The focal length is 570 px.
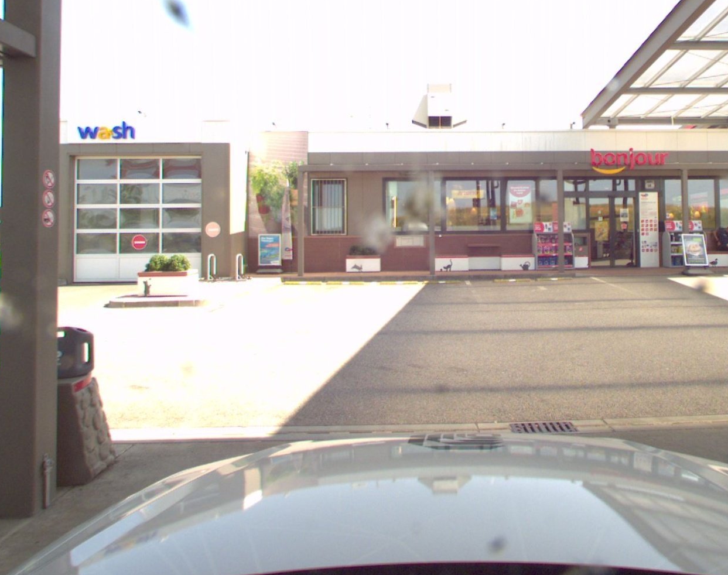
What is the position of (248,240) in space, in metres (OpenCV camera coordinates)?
(-3.38, -1.47, 17.96)

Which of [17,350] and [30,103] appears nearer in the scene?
[30,103]

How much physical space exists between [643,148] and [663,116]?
135cm

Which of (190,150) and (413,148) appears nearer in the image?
(190,150)

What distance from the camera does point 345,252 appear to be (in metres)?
17.8

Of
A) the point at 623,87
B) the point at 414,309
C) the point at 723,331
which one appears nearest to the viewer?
the point at 723,331

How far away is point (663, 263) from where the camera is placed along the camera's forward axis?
55.0ft

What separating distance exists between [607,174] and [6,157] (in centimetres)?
1668

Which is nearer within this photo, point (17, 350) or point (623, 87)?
point (17, 350)

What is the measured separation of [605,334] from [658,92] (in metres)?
9.64

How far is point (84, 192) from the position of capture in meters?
18.7

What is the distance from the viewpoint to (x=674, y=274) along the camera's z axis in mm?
14932

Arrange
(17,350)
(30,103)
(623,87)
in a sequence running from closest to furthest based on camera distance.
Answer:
(30,103), (17,350), (623,87)

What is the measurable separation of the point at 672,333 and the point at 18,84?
7.66m

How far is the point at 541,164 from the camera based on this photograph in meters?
15.4

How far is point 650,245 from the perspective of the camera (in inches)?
660

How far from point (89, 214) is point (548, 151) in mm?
14490

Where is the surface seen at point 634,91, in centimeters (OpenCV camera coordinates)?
(731, -518, 1392)

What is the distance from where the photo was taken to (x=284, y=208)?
57.8ft

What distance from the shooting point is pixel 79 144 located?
54.4 feet

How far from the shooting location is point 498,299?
11.5m

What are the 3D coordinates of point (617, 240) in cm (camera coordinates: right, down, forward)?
(954, -167, 2007)

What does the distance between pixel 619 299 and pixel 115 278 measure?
13384 mm
